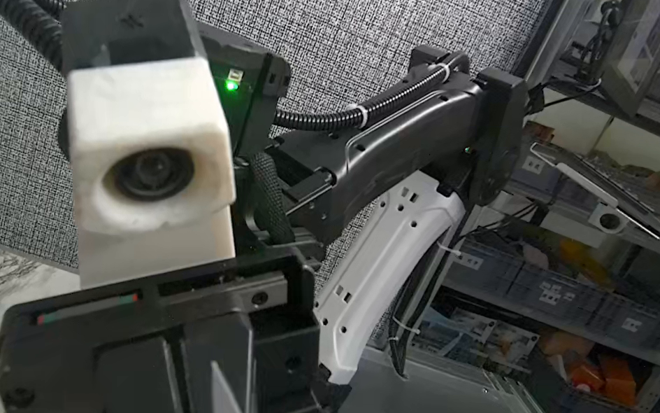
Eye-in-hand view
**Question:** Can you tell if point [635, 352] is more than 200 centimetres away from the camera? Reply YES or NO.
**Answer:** YES

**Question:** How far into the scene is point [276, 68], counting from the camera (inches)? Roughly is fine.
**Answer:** About 8 inches from the camera.

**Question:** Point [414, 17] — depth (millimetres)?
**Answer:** 669 millimetres from the camera.

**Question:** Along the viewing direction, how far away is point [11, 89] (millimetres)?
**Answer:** Looks like 575 millimetres.

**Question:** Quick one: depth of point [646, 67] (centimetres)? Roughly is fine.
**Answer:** 74 centimetres, roughly.

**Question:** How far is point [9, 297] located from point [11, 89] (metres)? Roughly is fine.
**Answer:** That's roughly 0.27 metres.

